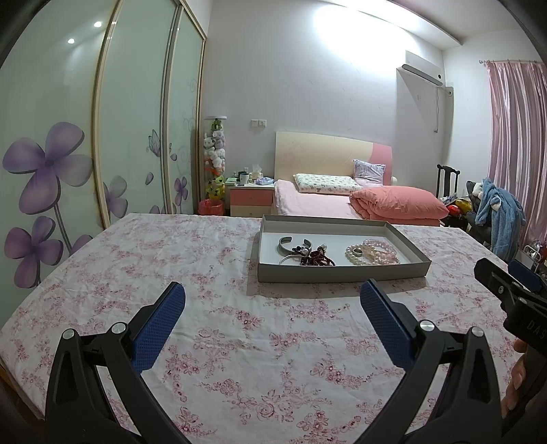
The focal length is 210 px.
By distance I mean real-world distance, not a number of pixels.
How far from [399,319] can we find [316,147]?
7.910ft

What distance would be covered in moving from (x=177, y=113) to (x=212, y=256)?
1.72 m

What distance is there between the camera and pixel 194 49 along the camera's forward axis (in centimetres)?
154.0

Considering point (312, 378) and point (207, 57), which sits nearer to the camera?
point (312, 378)

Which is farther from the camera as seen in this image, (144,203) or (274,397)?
(144,203)

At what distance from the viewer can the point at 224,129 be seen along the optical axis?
7.216ft

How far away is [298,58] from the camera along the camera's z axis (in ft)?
6.31

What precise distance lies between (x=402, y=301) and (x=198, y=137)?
247.1 centimetres

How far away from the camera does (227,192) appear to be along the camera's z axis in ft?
7.40

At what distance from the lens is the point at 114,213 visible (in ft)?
2.93

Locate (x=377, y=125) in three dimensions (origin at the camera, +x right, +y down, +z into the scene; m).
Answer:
(1.319, -1.225, 2.238)

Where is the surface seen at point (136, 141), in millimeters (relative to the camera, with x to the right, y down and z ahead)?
(-853, -503, 1052)

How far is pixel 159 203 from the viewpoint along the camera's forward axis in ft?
4.84

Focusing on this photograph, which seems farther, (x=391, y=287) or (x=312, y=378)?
(x=391, y=287)

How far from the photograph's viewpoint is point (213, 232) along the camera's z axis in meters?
0.48

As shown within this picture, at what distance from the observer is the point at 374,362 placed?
0.594 ft

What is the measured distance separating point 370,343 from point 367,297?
17.0 cm
